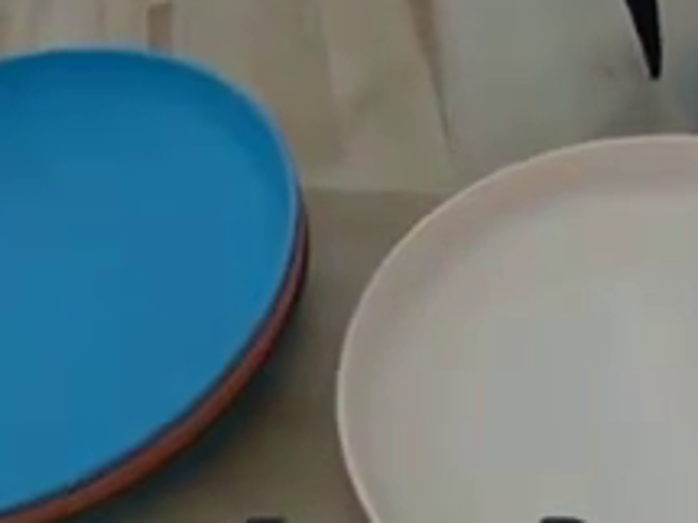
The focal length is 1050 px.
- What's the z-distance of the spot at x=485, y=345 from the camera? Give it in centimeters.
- 33.3 cm
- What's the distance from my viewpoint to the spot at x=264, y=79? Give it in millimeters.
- 523 mm
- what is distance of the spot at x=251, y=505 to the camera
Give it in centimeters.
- 30.4 cm
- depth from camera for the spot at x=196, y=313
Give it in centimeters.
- 32.2 cm
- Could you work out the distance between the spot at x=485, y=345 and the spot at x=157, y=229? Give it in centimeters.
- 11.4 cm
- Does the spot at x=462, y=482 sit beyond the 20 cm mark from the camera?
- Yes
